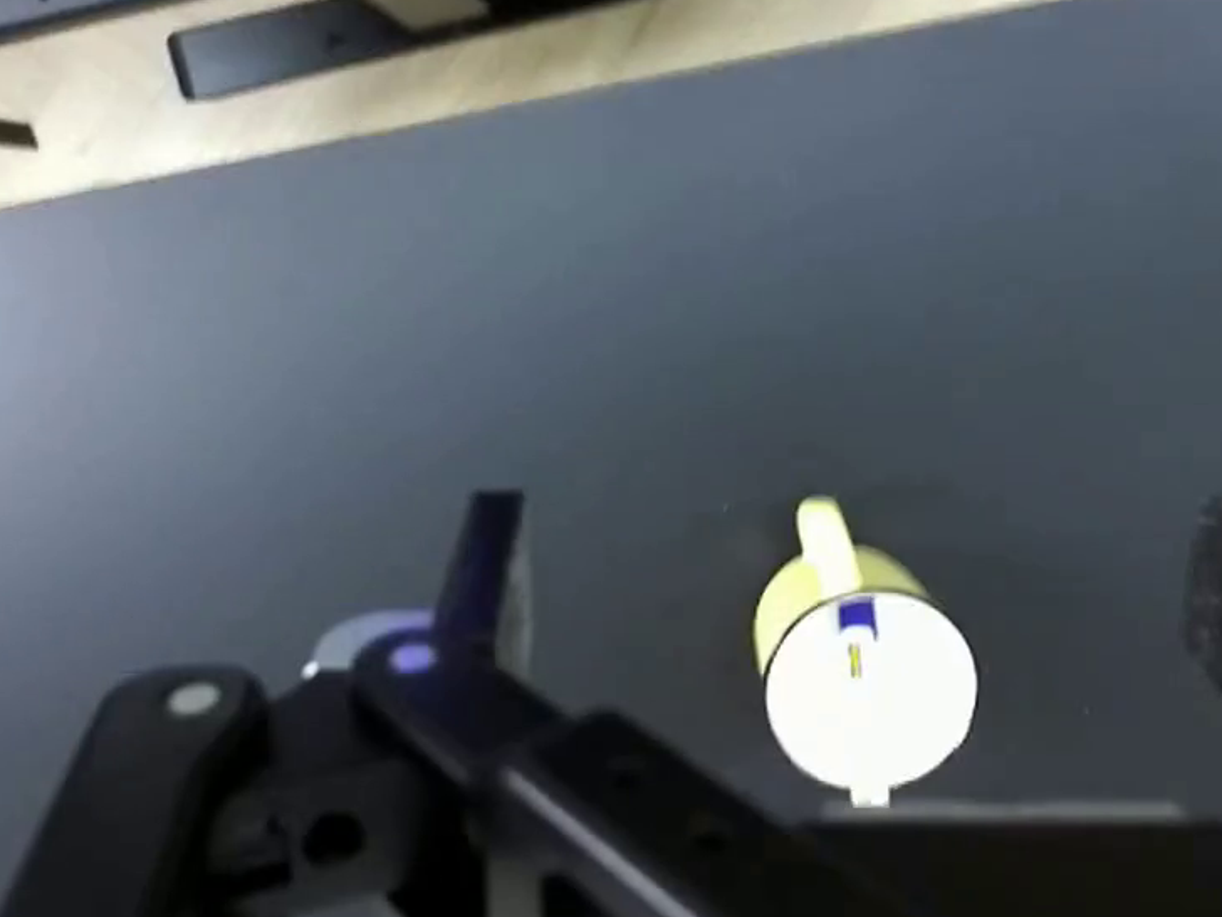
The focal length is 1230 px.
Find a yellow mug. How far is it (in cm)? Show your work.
Position in the image: (919, 701)
Edge pixels: (773, 731), (919, 585)
Size in pixels = √((919 - 773)² + (731 - 585)²) = 206 px
True size ≈ 9.4 cm
Distance from the camera = focal length · true size / size in pixels = 1230 · 9.4 / 206 = 56.1 cm
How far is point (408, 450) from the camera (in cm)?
60.5
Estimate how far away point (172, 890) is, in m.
0.09
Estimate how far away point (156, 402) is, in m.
0.60
